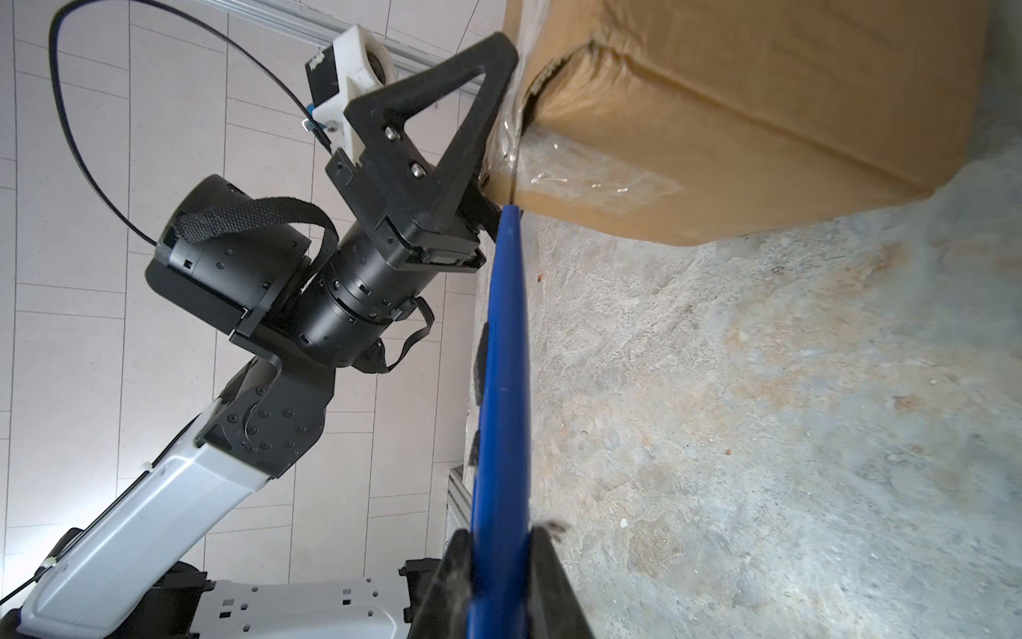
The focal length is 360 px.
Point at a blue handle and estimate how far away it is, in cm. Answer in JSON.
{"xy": [502, 477], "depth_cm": 8.4}
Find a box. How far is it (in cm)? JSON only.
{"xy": [693, 123], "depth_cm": 9.6}
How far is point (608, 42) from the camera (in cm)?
7.8
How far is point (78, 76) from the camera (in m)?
0.522
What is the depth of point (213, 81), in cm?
57.7
